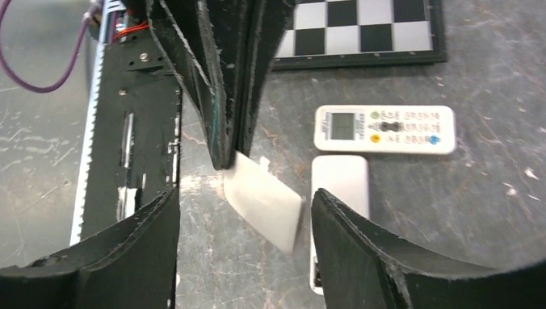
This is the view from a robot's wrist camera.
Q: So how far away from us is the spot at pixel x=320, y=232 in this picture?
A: Roughly 5.0 in from the viewpoint.
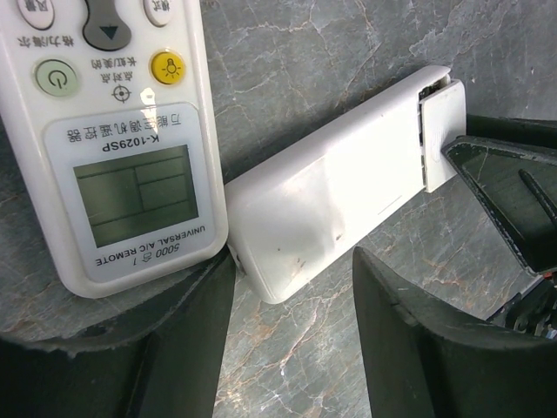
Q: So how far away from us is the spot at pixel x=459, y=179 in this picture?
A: Roughly 9.3 in from the viewpoint.
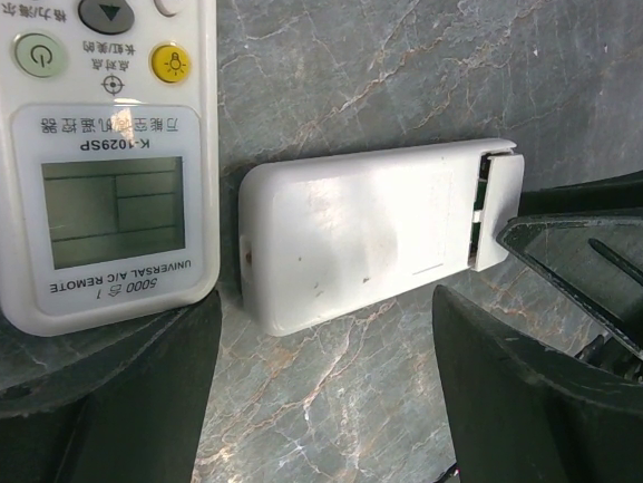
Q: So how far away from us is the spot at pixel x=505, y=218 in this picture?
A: Roughly 8.3 in from the viewpoint.
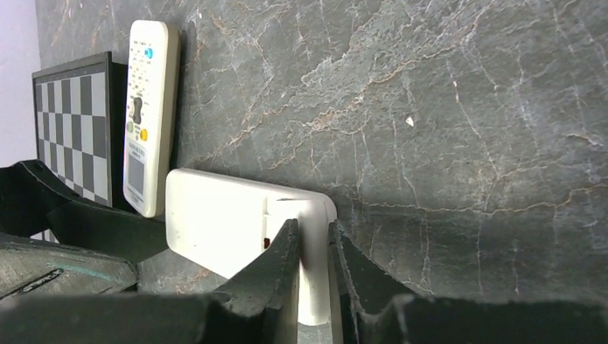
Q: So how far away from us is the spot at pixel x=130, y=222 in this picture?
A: Roughly 10.5 in from the viewpoint.
